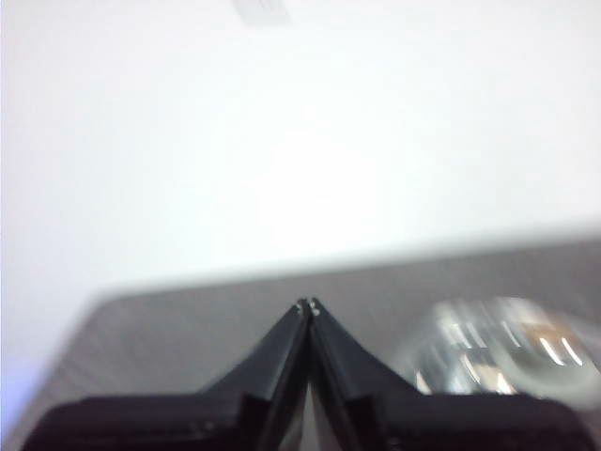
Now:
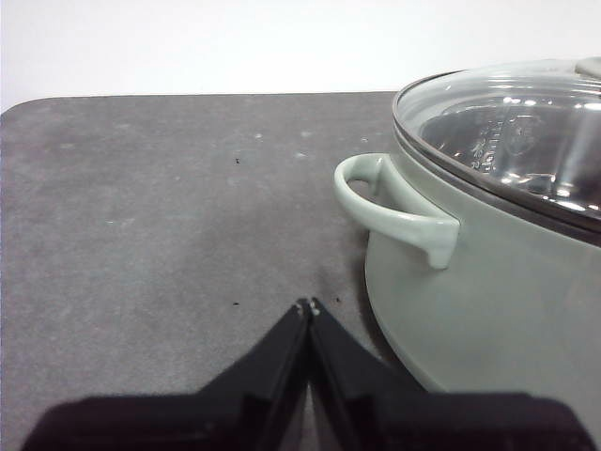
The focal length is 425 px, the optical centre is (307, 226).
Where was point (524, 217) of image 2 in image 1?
out of view
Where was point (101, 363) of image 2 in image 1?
out of view
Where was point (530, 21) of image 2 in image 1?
[498, 194]
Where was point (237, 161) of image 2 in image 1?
hidden
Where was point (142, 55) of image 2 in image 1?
[189, 251]
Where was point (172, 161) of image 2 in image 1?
[218, 355]
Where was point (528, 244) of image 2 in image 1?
out of view
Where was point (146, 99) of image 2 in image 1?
[191, 284]
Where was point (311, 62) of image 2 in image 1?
[323, 241]
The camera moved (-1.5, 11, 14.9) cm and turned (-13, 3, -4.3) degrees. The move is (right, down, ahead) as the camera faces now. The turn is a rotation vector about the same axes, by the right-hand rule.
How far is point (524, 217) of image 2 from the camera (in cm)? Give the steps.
Match in image 1: out of view, so can't triangulate
Estimated depth ≈ 15.5 cm
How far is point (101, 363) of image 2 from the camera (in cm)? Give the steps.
Match in image 1: out of view, so can't triangulate
Estimated depth ≈ 25.9 cm
